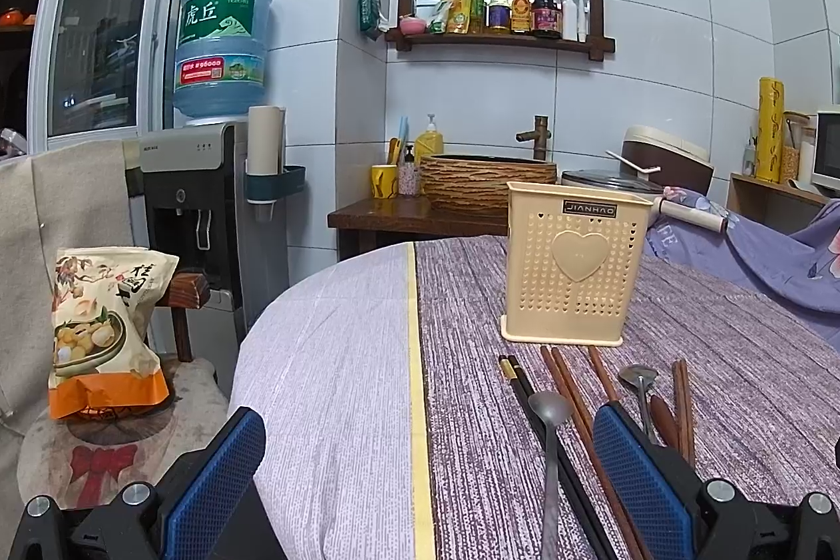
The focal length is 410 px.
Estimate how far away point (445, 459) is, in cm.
25.6
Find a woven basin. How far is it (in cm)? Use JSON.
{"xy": [472, 183], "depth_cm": 97.2}
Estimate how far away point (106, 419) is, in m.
0.369
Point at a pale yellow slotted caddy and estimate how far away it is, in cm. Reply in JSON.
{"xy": [576, 243], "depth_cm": 36.6}
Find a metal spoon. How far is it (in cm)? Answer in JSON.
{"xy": [554, 411], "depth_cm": 28.5}
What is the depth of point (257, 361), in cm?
36.0
